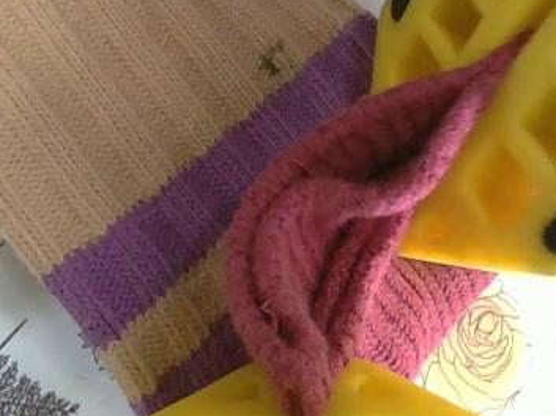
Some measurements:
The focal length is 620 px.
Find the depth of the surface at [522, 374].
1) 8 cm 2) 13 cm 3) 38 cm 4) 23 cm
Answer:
2
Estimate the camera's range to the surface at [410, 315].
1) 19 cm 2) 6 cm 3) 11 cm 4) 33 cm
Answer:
3
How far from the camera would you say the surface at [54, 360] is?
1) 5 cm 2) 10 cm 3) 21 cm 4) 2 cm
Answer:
2
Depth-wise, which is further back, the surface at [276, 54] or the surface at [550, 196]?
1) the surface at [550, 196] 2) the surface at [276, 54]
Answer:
2
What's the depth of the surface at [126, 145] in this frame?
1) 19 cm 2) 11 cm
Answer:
2
